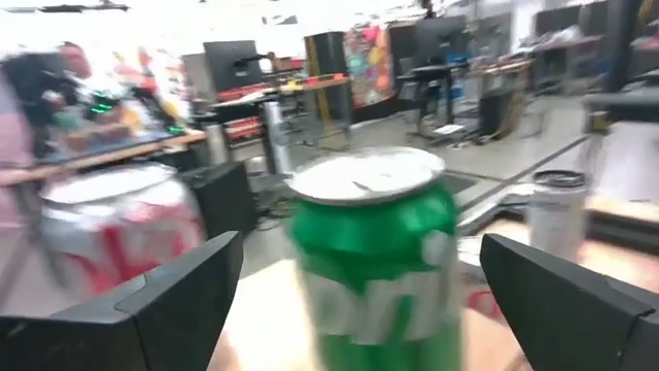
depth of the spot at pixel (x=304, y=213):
5 inches.
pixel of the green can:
(x=376, y=259)
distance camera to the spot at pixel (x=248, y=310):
10 inches.
